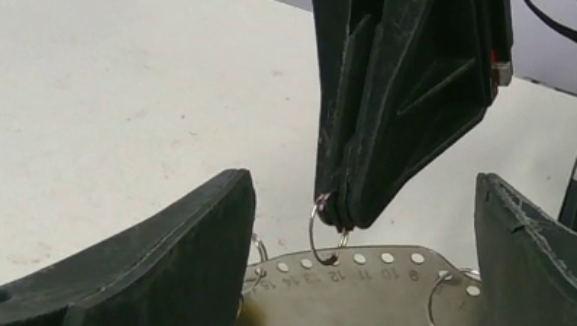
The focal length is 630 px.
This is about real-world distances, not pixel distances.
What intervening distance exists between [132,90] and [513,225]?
550 mm

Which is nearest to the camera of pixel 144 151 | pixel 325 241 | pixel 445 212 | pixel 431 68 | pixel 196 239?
pixel 196 239

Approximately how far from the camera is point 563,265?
0.277 feet

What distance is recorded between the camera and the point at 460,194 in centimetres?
52.4

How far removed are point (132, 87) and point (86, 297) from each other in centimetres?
56.4

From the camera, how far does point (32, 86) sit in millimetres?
606

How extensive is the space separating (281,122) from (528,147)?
24.3 centimetres

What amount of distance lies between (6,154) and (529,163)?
0.45 m

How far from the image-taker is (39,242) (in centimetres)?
44.6

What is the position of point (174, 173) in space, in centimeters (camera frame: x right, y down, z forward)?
(-8.7, 0.7, 51.8)

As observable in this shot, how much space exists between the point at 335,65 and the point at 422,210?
312 millimetres

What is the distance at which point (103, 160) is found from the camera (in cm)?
52.5

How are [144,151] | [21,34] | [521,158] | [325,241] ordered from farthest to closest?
1. [21,34]
2. [521,158]
3. [144,151]
4. [325,241]

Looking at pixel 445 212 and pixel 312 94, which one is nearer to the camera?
pixel 445 212

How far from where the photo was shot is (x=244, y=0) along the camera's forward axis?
828mm

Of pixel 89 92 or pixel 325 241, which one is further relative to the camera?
pixel 89 92

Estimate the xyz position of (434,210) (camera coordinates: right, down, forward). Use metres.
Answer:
(0.119, 0.039, 0.502)

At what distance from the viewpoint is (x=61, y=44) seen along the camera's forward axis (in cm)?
68.0

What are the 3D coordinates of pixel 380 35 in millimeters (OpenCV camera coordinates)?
(31, -42, 203)

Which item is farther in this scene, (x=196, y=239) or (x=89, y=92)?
(x=89, y=92)

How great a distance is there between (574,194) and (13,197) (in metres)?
0.45

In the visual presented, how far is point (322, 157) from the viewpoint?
0.21 meters

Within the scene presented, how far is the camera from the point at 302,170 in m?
0.54
